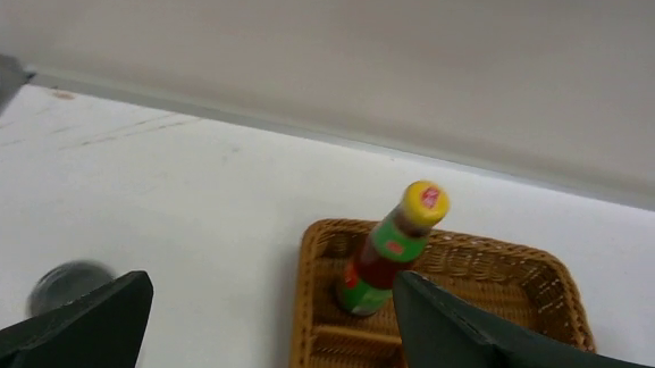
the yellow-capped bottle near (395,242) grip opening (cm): 4.0
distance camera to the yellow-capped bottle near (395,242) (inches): 13.6
